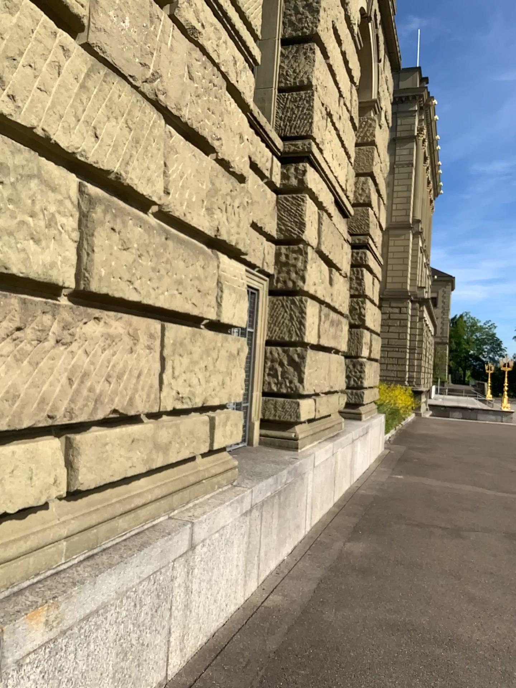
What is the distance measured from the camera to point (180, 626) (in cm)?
288

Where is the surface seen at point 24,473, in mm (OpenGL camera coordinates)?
(-776, -455, -1926)

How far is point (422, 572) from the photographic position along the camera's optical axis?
14.4 ft

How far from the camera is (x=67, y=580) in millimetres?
2047

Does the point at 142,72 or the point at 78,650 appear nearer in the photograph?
the point at 78,650

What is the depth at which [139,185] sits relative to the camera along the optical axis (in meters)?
2.68

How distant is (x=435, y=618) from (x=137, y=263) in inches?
114

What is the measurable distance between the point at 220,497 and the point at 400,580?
1.69 m

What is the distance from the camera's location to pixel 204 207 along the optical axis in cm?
335

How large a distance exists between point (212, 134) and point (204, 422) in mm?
1713

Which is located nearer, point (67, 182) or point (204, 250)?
point (67, 182)

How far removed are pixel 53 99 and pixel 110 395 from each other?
1.15 m

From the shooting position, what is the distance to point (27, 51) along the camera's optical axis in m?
1.95

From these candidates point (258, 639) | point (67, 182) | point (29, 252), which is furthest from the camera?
point (258, 639)

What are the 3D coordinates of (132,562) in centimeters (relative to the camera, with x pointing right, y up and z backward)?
(-52, -94, -241)

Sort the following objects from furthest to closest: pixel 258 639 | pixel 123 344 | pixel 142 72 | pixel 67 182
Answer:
pixel 258 639
pixel 142 72
pixel 123 344
pixel 67 182

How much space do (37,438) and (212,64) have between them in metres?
2.49

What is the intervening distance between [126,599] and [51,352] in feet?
3.57

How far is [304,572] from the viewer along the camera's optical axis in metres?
4.25

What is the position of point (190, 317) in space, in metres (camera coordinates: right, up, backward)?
(-0.37, 0.11, -3.19)

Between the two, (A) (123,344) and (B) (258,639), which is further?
(B) (258,639)

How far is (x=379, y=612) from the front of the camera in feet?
12.2

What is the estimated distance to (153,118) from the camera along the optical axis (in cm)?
275
